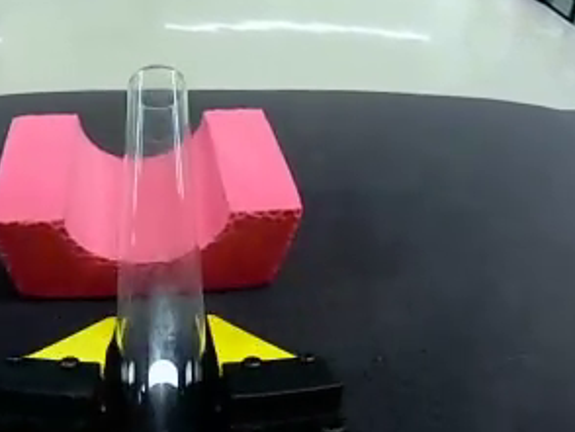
camera proximity the point at (382, 149) vs the point at (42, 12): the point at (382, 149)
the point at (386, 69) camera range: 2.08 meters
farther from viewpoint the point at (132, 36) vs the point at (83, 370): the point at (132, 36)
deeper of the point at (464, 45) and the point at (458, 346): the point at (464, 45)
Distance (the point at (132, 36), the point at (464, 45)): 2.26 meters
